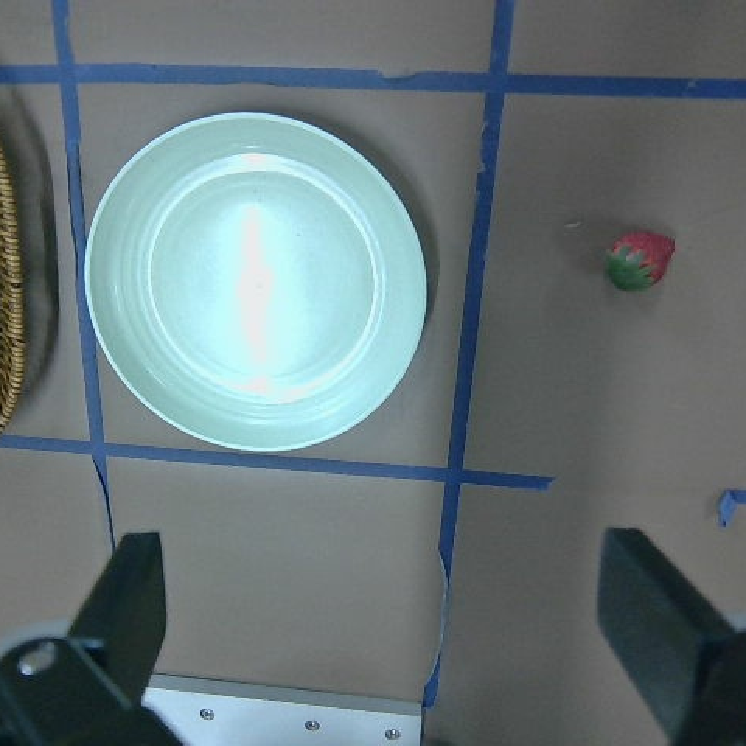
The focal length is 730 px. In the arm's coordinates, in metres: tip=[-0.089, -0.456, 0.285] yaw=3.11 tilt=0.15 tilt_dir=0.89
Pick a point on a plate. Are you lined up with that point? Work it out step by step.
Plate: pixel (255, 272)
Going straight down, the gripper lands at: (401, 286)
Gap right in the image: about -0.085 m
Gap up in the image: about 0.005 m
Image right, in the arm's axes = (cos(yaw), sin(yaw)) = (cos(3.11), sin(3.11)) = (-1.000, 0.032)
Image up, in the arm's axes = (-sin(yaw), cos(yaw)) = (-0.032, -1.000)
Move = gap right * image right + gap up * image up = -0.085 * (-1.000, 0.032) + 0.005 * (-0.032, -1.000) = (0.085, -0.008) m
Goal = tip + move = (-0.089, -0.456) + (0.085, -0.008) = (-0.004, -0.464) m
Length of the move = sqrt(0.085^2 + (-0.008)^2) = 0.085 m
Lined up (within 0.02 m)? 0.085 >= 0.02, so no
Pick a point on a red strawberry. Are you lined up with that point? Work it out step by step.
Red strawberry: pixel (637, 257)
Going straight down, the gripper lands at: (401, 286)
Gap right in the image: about 0.124 m
Gap up in the image: about 0.019 m
Image right, in the arm's axes = (cos(yaw), sin(yaw)) = (cos(3.11), sin(3.11)) = (-1.000, 0.032)
Image up, in the arm's axes = (-sin(yaw), cos(yaw)) = (-0.032, -1.000)
Move = gap right * image right + gap up * image up = 0.124 * (-1.000, 0.032) + 0.019 * (-0.032, -1.000) = (-0.125, -0.015) m
Goal = tip + move = (-0.089, -0.456) + (-0.125, -0.015) = (-0.214, -0.471) m
Length of the move = sqrt((-0.125)^2 + (-0.015)^2) = 0.126 m
Lined up (within 0.02 m)? 0.126 >= 0.02, so no
